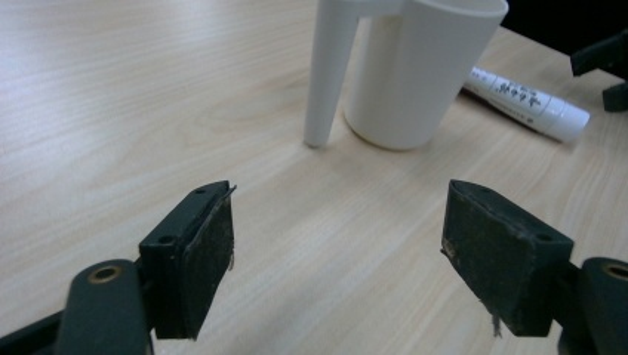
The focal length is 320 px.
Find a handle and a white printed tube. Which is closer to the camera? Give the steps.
Handle: at (338, 15), depth ≈ 15.3 cm
White printed tube: at (539, 110), depth ≈ 26.5 cm
Depths: 15.3 < 26.5
Closer to the camera: handle
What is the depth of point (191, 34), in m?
0.30
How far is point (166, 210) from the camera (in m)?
0.17
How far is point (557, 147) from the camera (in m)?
0.28
